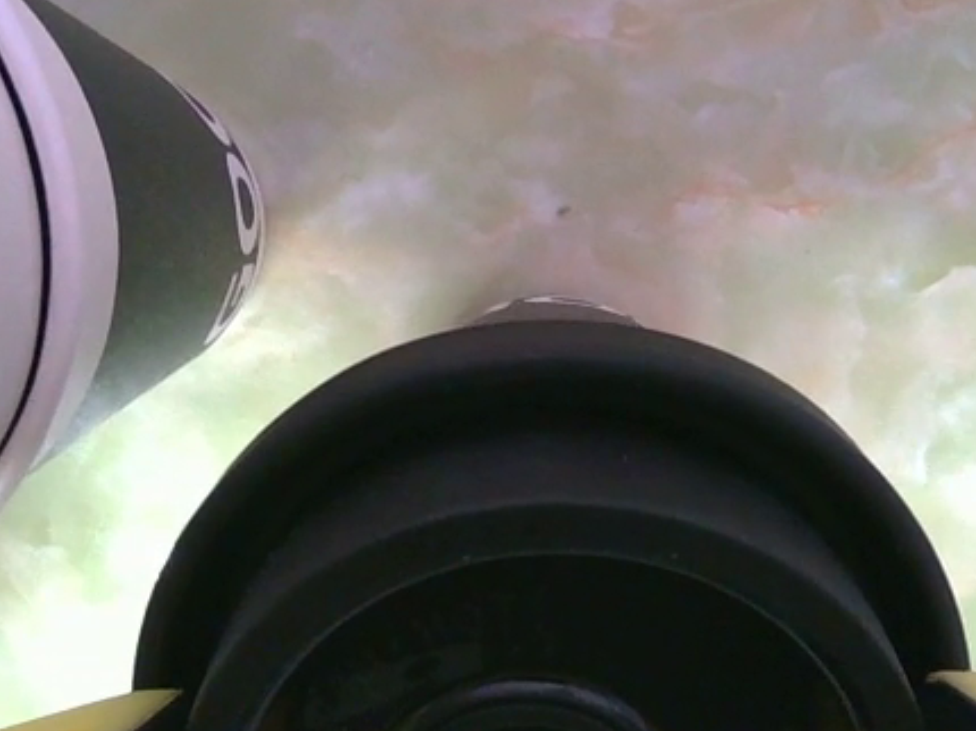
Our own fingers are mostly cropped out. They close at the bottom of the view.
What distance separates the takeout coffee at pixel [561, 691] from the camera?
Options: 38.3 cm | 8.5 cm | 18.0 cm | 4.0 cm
8.5 cm
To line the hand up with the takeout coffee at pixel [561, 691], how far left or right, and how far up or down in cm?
Right 0.0 cm, up 0.9 cm.
